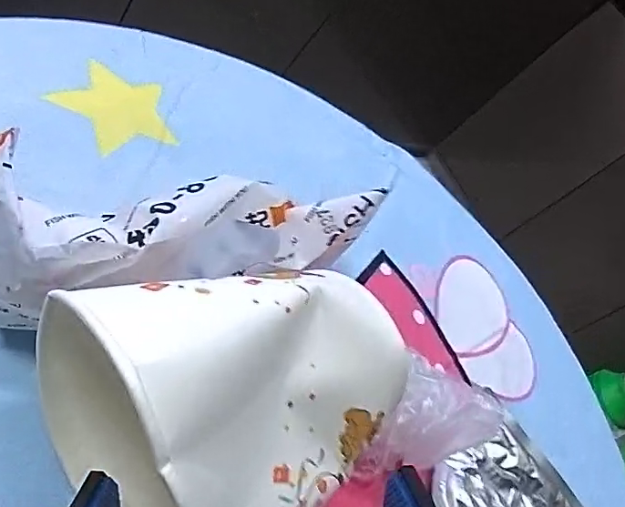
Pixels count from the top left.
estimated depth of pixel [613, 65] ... 114.4 centimeters.
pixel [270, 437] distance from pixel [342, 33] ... 89.7 centimeters.
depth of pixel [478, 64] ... 119.9 centimeters.
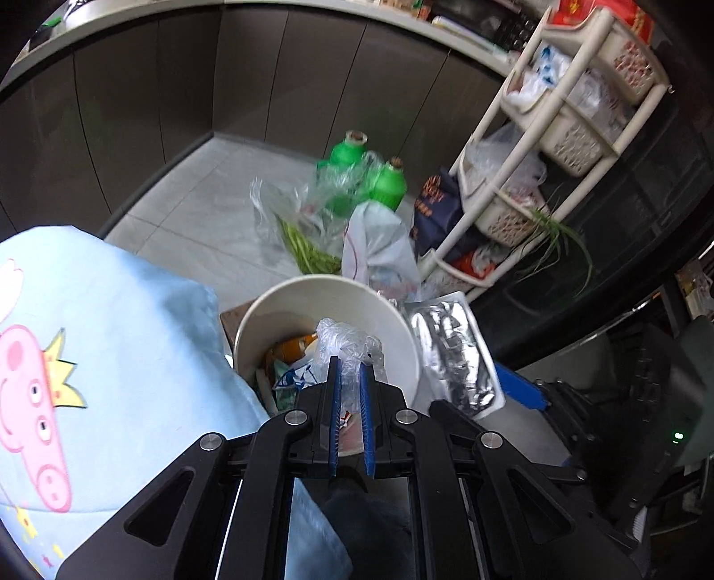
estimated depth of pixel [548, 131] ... 36.9 centimeters.
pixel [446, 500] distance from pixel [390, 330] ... 28.2 centimeters.
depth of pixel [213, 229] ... 85.7 centimeters.
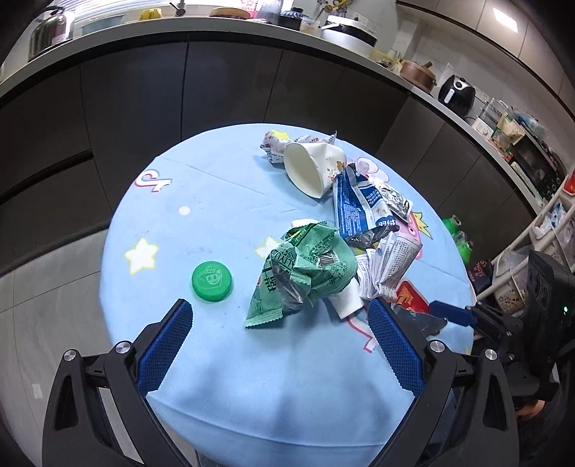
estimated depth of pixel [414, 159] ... 123.2 centimeters.
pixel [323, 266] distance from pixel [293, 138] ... 33.3 centimeters.
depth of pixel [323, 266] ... 14.6 centimeters.
